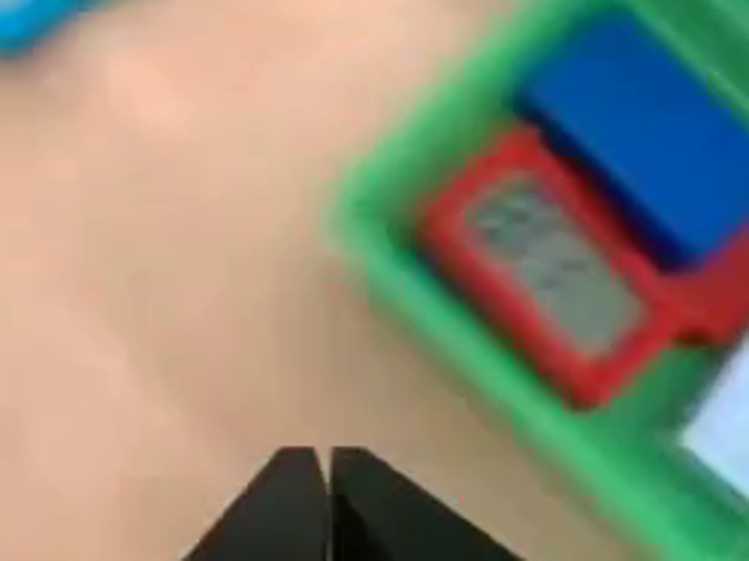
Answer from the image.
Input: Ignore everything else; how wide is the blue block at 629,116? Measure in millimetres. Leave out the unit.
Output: 36
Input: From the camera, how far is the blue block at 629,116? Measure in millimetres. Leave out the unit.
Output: 233
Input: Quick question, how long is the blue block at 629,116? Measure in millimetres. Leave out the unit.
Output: 61
